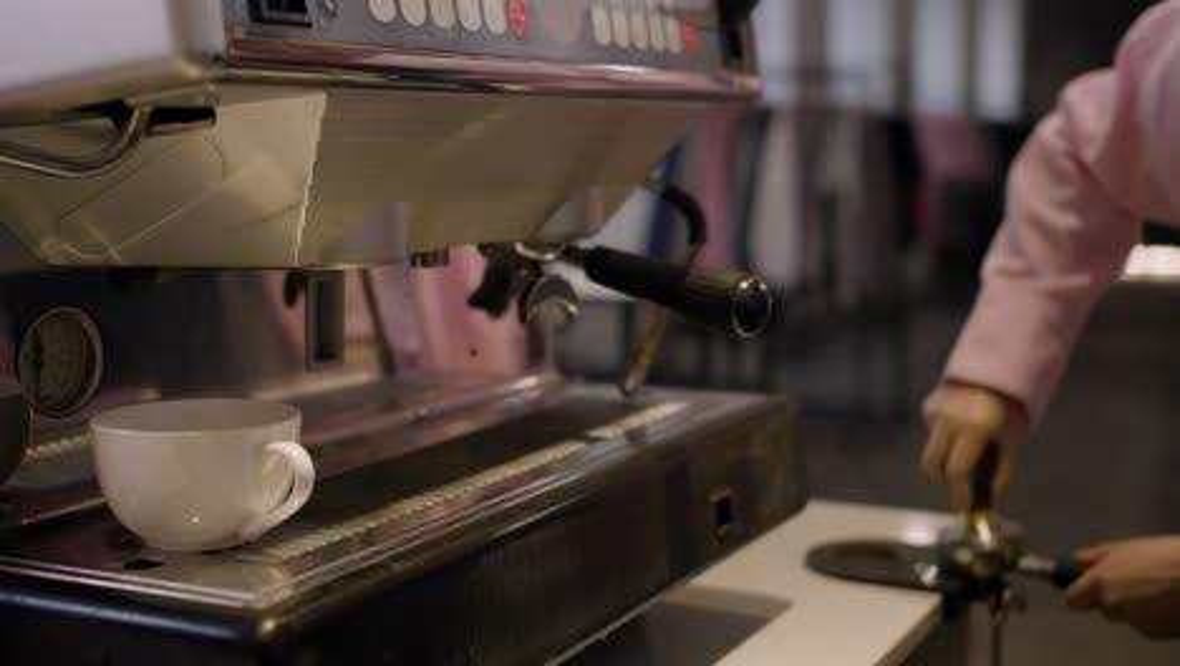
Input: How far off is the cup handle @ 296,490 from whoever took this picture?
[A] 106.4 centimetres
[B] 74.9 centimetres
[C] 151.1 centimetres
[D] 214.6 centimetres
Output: A
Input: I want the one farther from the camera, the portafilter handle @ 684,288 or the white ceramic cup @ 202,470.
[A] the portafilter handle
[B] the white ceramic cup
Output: A
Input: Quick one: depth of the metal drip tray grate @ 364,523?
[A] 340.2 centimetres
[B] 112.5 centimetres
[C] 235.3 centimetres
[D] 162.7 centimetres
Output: B
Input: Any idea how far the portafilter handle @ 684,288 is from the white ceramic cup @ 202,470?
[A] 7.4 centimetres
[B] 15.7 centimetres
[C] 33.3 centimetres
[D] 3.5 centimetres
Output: C
